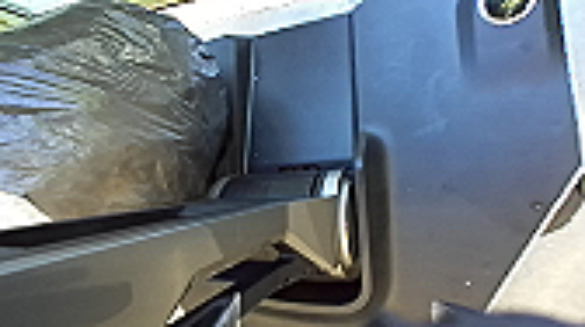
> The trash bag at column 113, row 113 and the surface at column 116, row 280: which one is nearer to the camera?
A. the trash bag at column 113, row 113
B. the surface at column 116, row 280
B.
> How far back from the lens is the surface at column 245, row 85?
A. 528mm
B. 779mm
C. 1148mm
A.
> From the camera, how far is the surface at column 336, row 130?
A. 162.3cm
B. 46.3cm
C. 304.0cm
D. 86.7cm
B.
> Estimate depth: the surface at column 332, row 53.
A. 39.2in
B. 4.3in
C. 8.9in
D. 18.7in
D.
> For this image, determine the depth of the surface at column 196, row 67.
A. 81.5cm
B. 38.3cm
B.
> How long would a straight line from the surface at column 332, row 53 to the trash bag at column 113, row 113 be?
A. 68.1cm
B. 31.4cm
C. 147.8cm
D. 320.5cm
B.
